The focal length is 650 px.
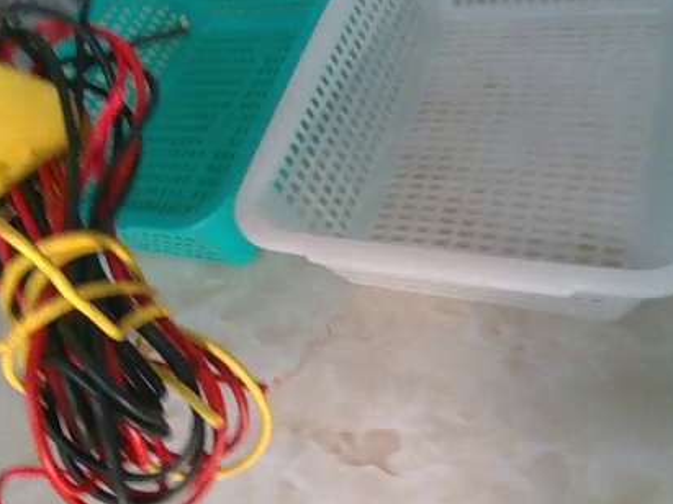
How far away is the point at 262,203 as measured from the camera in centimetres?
39.8

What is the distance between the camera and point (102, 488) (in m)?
0.168

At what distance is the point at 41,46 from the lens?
7.58 inches

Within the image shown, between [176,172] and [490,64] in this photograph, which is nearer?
[490,64]

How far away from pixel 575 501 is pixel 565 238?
0.169 meters

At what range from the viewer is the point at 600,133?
466 mm

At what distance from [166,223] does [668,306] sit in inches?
12.25

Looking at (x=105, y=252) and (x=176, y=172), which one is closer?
(x=105, y=252)

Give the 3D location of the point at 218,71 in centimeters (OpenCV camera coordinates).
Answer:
(-11.8, -17.9, 65.4)

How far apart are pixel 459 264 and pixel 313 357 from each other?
15.6cm

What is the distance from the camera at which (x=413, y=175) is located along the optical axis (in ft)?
1.629

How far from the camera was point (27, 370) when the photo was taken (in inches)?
6.27

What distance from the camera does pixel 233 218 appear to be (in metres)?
0.408

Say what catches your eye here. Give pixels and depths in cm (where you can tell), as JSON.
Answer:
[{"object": "table", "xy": [457, 478], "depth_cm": 36.5}, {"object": "white basket", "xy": [490, 274], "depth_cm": 31.5}, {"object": "cables", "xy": [113, 380]}]

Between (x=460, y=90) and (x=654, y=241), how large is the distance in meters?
0.212

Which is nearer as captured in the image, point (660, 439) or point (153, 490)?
point (153, 490)

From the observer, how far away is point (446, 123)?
516 millimetres

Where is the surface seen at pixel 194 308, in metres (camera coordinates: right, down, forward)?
(-0.111, 0.044, 0.498)
